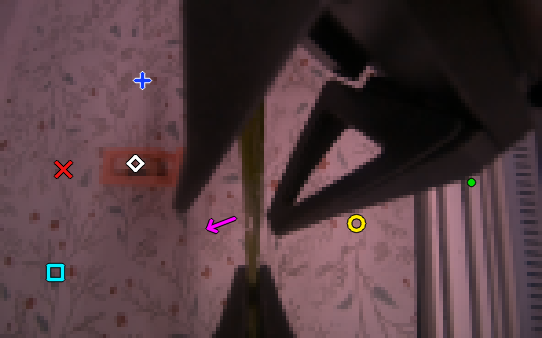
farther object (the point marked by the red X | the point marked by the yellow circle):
point marked by the red X
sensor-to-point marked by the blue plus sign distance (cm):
32.3
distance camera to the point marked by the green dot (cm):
24.5
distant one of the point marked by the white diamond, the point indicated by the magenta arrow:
point indicated by the magenta arrow
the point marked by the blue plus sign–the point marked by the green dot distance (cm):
50.4
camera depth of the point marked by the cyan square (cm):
28.6
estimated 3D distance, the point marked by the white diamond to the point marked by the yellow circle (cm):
28.9
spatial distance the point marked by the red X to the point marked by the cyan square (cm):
14.9
